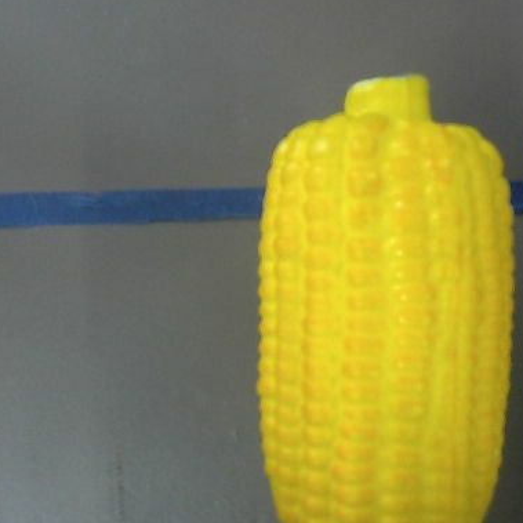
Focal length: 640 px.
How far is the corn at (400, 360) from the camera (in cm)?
12.4
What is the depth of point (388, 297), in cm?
11.4
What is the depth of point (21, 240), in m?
0.186
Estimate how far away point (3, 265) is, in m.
0.186
